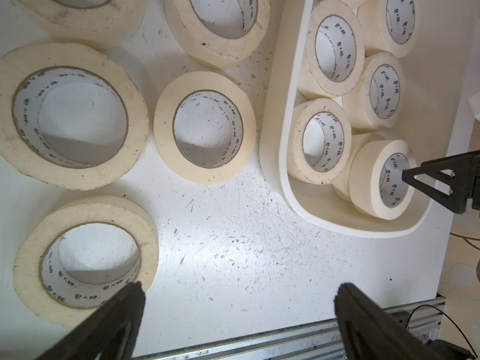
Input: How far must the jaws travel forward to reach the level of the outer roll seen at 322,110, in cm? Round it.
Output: Around 23 centimeters forward.
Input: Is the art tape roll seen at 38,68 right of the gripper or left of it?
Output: Left, I think.
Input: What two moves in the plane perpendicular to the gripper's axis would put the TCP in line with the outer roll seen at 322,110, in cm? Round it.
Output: It's 11 centimeters right and 4 centimeters up in the gripper's frame.
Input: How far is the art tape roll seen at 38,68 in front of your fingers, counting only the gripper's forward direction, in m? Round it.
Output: 0.12 meters from the fingertips.
